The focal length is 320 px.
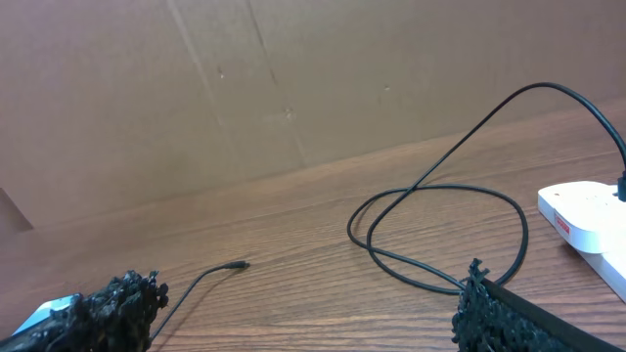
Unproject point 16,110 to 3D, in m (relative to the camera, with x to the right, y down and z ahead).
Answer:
(-0.668, -0.147, 0.715)

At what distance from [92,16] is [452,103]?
0.686 meters

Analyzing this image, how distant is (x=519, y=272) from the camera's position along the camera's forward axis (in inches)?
11.29

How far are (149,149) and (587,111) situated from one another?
2.696ft

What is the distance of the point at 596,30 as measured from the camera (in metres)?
0.480

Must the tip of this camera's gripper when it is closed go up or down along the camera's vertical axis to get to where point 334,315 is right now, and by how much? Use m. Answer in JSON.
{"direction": "down", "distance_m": 0.103}

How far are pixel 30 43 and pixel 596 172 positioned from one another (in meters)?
0.976

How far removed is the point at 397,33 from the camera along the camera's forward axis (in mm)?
526

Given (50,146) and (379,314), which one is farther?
(50,146)

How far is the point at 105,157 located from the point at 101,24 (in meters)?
0.293

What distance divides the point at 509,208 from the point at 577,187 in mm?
66

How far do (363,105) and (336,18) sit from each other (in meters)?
0.155

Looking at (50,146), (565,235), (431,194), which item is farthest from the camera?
(50,146)

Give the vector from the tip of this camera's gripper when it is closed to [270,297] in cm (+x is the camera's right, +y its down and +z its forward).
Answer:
(-4.5, 10.5, 26.5)

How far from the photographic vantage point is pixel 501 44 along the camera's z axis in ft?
1.666

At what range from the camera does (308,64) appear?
0.571 m

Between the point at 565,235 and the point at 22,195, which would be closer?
the point at 565,235

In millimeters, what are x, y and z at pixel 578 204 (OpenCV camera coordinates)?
(254, 29, 298)

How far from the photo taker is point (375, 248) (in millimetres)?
374

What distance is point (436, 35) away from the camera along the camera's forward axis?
0.518m

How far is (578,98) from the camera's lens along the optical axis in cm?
27.0

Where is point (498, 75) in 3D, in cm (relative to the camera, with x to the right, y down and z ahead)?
(31.5, -16.6, 52.8)

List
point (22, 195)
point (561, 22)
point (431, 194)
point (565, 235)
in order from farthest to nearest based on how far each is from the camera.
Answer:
point (22, 195), point (561, 22), point (431, 194), point (565, 235)

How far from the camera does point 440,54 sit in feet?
1.735

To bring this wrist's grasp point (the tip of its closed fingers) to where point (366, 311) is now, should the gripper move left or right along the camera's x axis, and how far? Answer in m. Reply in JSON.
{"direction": "right", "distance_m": 0.054}

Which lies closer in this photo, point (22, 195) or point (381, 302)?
point (381, 302)

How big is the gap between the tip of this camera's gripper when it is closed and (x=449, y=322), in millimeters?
227
